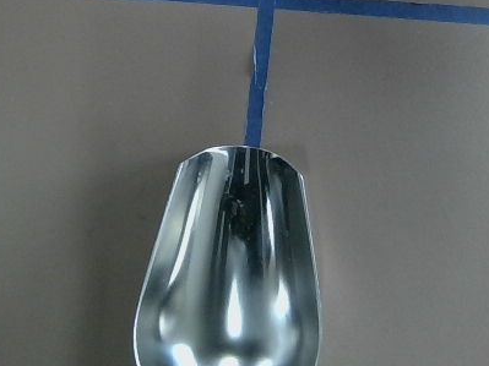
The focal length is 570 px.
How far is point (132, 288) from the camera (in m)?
0.343
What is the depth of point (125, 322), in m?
0.342
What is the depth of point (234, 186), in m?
0.325
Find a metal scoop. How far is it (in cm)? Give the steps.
Pixel: (226, 334)
Endpoints: (146, 275), (315, 275)
Span in the image = 315 - 146 = 169 px
Actual span ≈ 9.3 cm
Distance from the camera = focal length * actual span / span in the image = 570 * 9.3 / 169 = 31.4 cm
